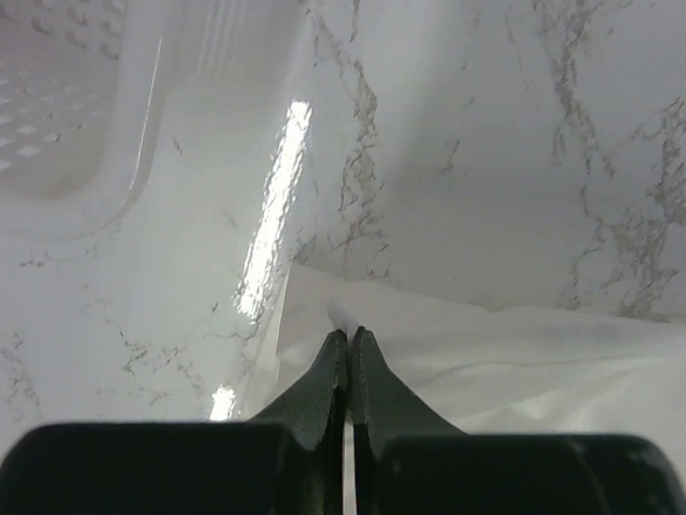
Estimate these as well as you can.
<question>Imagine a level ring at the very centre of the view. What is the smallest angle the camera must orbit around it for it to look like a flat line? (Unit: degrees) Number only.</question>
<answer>69</answer>
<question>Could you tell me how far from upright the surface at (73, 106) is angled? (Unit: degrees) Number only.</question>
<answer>15</answer>
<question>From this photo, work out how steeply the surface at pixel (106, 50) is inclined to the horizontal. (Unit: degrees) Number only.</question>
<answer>11</answer>
